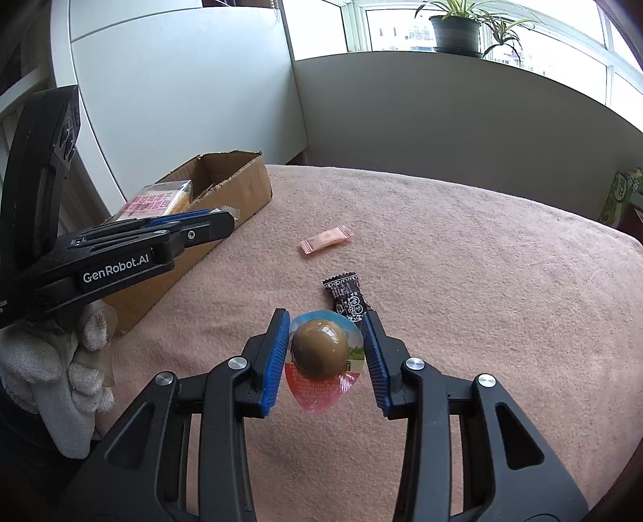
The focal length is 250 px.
- far object point <193, 385> vs point <248, 170>: Point <248, 170>.
- camera-to-point <151, 310> distance: 0.203 m.
- point <406, 66> distance from viewpoint: 0.501 m.
